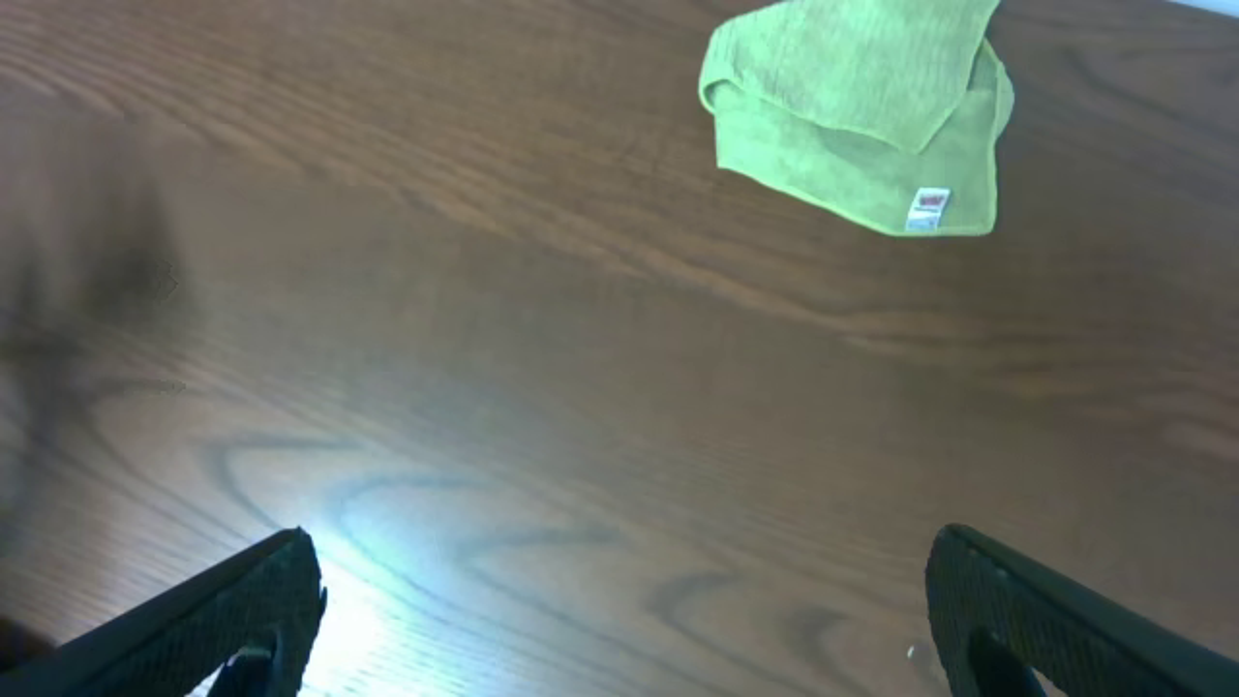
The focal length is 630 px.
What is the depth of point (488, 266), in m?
0.470
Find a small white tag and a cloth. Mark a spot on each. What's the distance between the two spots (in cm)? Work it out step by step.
Small white tag: at (932, 200), depth ≈ 45.5 cm
Cloth: at (858, 95), depth ≈ 46.5 cm
Difference in the image plane ≈ 9.4 cm
Depth difference = 46.5 - 45.5 = 1.0 cm
Distance = √(difference in the image plane² + depth difference²) = √(9.4² + 1.0²) = 9.5 cm
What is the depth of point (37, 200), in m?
0.489
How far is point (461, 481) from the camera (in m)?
0.440
